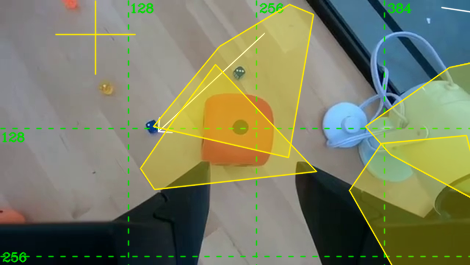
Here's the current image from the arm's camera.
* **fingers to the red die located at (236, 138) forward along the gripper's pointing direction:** 15 cm
